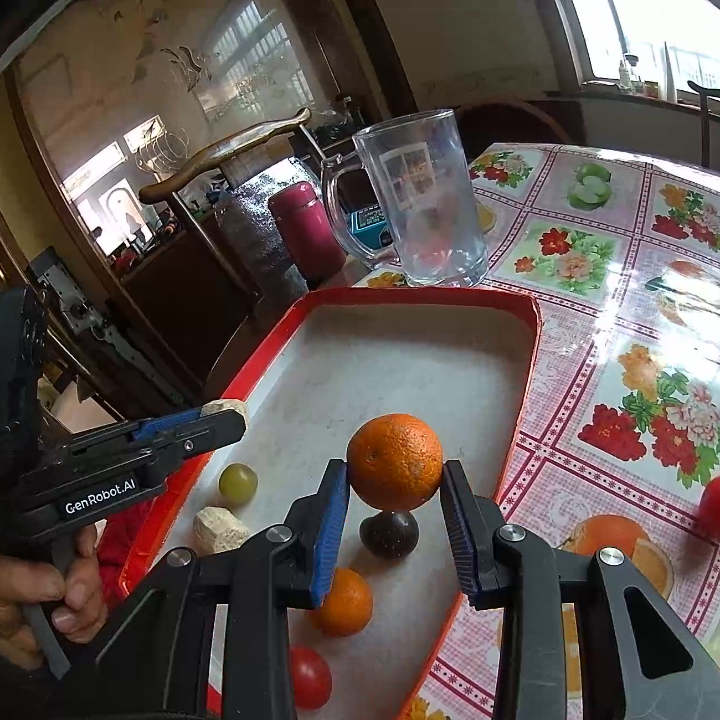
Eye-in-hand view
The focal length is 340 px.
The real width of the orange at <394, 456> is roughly 33 millimeters.
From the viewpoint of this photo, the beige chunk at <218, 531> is 166 millimeters away.
